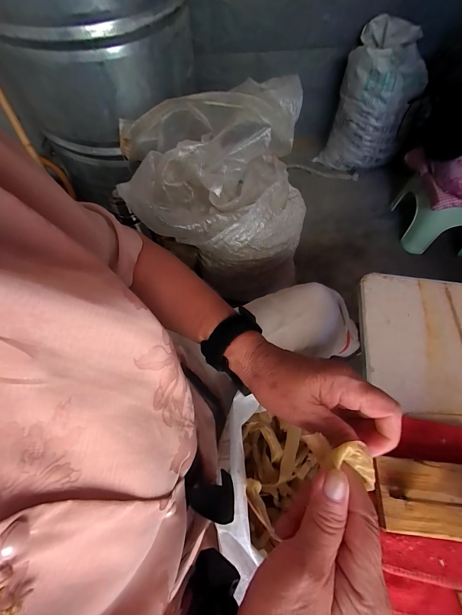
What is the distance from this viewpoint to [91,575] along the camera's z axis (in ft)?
0.451

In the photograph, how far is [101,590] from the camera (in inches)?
5.39

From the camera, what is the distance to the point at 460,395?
12.21 inches

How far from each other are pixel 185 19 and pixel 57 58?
0.357m

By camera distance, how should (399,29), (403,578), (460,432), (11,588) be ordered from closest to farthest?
(11,588) → (403,578) → (460,432) → (399,29)

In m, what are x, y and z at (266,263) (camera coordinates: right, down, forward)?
(0.096, -0.122, 0.745)

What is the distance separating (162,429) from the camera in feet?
0.580

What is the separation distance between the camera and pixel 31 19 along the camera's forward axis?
0.575 metres

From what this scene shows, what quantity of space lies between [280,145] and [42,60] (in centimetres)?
60.7

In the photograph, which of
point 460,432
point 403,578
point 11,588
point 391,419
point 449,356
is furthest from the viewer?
point 449,356

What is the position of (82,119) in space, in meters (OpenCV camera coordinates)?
(-0.422, -0.535, 0.772)

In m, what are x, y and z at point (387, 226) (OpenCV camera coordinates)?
(0.629, -0.327, 1.090)

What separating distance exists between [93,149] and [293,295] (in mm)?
800

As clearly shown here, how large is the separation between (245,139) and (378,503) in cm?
64.2

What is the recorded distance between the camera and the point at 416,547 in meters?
0.242

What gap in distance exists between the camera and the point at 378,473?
10.30 inches

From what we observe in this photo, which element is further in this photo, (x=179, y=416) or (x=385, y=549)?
(x=385, y=549)

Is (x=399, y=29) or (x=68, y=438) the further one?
(x=399, y=29)

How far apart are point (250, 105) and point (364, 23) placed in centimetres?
84.2

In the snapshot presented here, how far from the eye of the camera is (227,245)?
605mm

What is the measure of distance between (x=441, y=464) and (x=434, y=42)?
4.869 ft

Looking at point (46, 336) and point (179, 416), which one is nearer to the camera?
point (46, 336)

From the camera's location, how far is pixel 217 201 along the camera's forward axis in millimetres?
575
